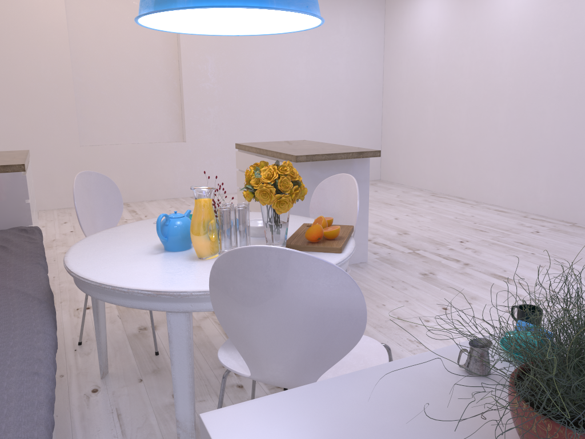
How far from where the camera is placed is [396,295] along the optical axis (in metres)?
3.14

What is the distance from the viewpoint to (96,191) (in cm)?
270

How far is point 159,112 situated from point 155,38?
0.88 metres

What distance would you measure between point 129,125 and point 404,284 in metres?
4.21

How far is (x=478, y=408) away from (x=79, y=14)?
608 cm

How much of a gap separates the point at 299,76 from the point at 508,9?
8.74ft

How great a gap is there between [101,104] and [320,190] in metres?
4.34

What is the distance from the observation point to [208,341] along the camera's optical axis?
2568 millimetres

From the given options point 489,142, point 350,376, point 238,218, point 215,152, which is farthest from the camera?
point 215,152

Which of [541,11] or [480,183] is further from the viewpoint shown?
[480,183]

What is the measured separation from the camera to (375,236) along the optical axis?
4.51 meters

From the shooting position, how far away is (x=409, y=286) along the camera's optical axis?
10.8ft

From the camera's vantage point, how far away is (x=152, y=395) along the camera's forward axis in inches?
82.8

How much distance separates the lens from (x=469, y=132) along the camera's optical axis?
19.7 feet

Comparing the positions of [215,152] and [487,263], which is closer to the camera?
[487,263]

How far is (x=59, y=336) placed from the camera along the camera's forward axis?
264cm

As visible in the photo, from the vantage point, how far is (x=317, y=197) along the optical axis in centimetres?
255

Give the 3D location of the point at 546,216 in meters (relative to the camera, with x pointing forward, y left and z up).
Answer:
(5.18, -2.59, 0.03)

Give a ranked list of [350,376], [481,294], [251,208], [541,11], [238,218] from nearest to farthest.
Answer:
1. [350,376]
2. [238,218]
3. [481,294]
4. [251,208]
5. [541,11]

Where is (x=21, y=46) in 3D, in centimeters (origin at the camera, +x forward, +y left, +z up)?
(538, 288, 184)

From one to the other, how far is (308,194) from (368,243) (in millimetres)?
1050

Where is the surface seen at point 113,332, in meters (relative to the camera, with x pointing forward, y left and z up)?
(2.68, 0.95, -0.60)

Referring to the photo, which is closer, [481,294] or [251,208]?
[481,294]
